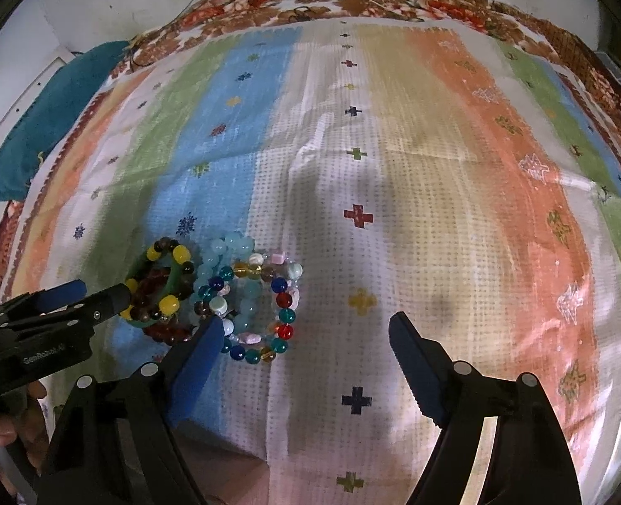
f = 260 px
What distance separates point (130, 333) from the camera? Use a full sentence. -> Relative to the camera, point (130, 333) sits at a depth of 16.6 centimetres.
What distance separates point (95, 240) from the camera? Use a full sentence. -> Relative to the camera, point (95, 240) sits at a depth of 21.2 centimetres.
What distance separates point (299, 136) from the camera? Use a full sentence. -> Relative to the camera, point (299, 136) sits at a depth of 21.0 centimetres.
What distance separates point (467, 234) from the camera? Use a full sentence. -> Relative to the camera, point (467, 234) sits at a depth of 15.5 centimetres.
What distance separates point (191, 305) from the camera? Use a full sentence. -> Relative to the camera, point (191, 305) sits at a depth of 15.5 centimetres.
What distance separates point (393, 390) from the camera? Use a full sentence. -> Relative to the camera, point (393, 390) sits at a depth of 12.5 centimetres.
